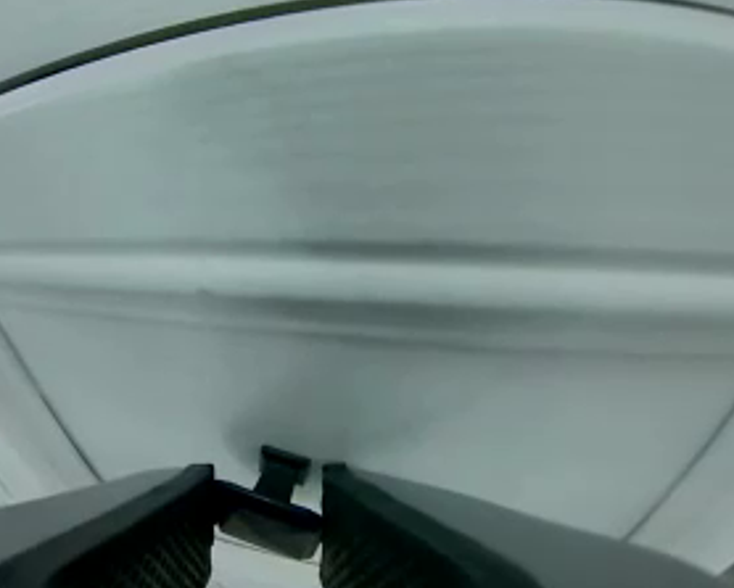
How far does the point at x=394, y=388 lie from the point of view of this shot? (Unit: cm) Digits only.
11.1
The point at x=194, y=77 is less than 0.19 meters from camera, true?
Yes.
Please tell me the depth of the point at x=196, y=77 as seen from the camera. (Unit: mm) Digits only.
78
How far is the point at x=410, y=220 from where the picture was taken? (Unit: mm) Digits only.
75
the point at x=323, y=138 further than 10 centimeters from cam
No.
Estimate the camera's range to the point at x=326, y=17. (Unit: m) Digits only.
0.071
